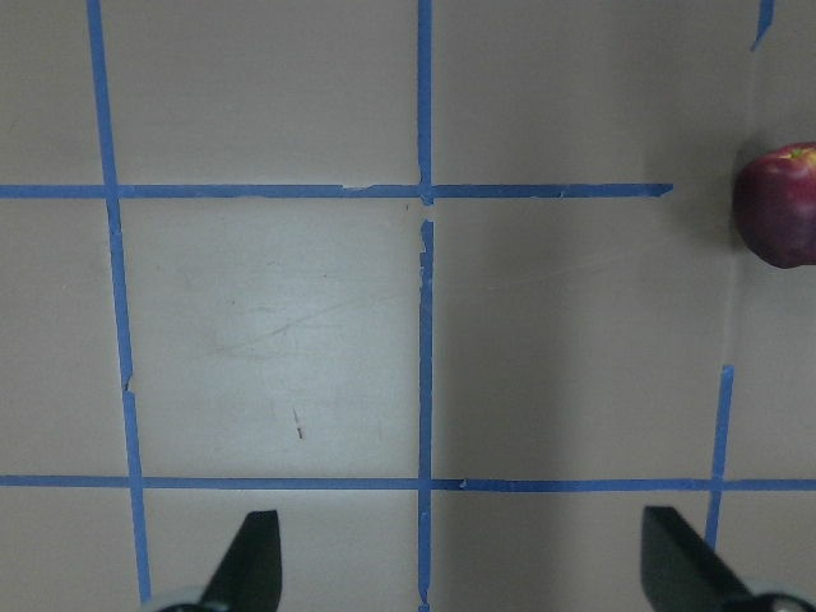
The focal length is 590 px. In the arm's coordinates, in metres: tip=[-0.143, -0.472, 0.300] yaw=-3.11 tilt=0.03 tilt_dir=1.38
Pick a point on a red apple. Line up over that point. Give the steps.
Red apple: pixel (774, 188)
Spot straight below the gripper: (432, 326)
Offset right in the picture ≈ 0.226 m
Offset up in the picture ≈ 0.099 m
Picture right, in the arm's axes = (cos(yaw), sin(yaw)) = (cos(-3.11), sin(-3.11)) = (-1.000, -0.032)
Picture up, in the arm's axes = (-sin(yaw), cos(yaw)) = (0.032, -1.000)
Move = offset right × picture right + offset up × picture up = 0.226 × (-1.000, -0.032) + 0.099 × (0.032, -1.000) = (-0.223, -0.106) m
New position = tip + move = (-0.143, -0.472) + (-0.223, -0.106) = (-0.366, -0.578) m
Distance to move = √((-0.223)² + (-0.106)²) = 0.247 m
Lined up before the move (within 0.02 m)? 0.247 ≥ 0.02, so no
